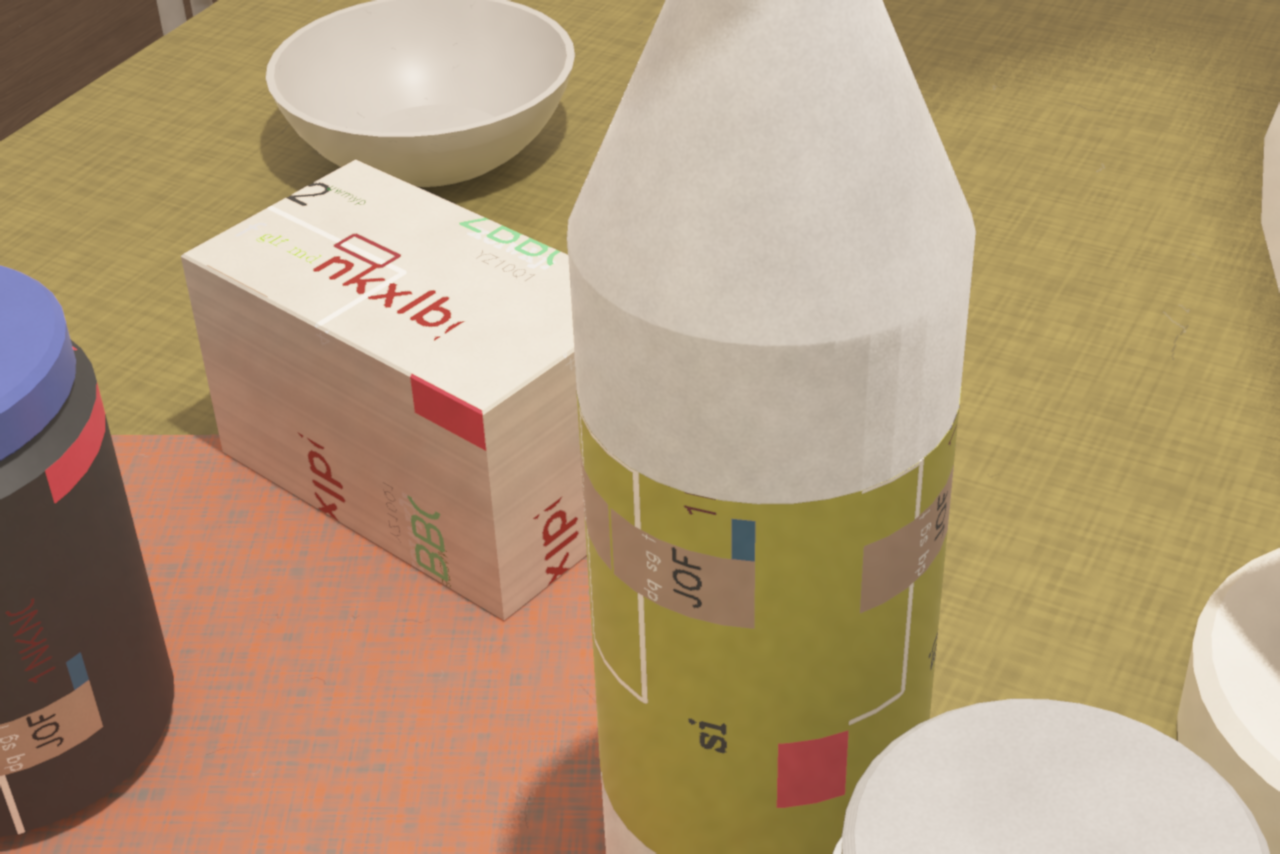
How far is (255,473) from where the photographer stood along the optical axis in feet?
1.943

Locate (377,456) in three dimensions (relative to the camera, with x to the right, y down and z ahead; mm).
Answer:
(-75, 8, 536)

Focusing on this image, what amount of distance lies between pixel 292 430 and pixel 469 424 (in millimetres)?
89

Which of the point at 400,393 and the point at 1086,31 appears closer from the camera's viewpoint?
the point at 400,393

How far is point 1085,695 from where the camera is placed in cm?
50.8

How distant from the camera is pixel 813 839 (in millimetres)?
402

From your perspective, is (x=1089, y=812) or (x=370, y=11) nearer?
(x=1089, y=812)

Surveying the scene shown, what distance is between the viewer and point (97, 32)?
2.797 m

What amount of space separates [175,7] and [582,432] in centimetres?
185.4

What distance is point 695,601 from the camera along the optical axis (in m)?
0.362

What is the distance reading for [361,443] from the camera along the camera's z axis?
539 millimetres

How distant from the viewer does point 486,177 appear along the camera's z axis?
73.4 cm

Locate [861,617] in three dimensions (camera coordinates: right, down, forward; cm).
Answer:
(4.3, 3.7, 36.6)

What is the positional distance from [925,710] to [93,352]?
359mm

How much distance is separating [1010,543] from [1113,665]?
55 millimetres

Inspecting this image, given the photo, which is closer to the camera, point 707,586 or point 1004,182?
point 707,586

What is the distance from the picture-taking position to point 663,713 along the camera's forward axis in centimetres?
38.7

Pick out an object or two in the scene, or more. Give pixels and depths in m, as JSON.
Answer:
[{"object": "bowl", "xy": [423, 85], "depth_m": 0.774}]
